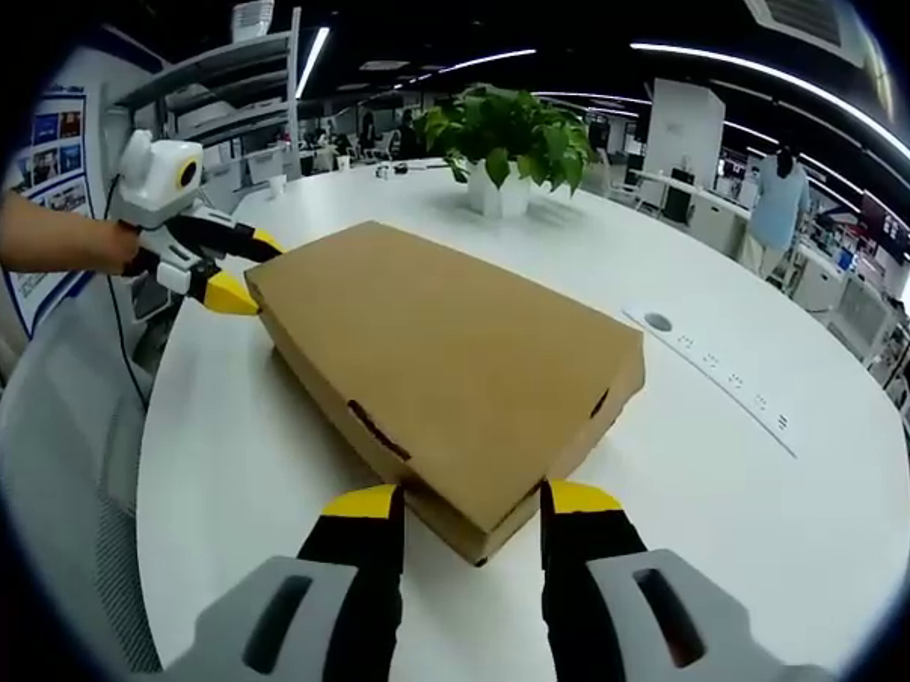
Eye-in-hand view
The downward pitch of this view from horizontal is 39 degrees.
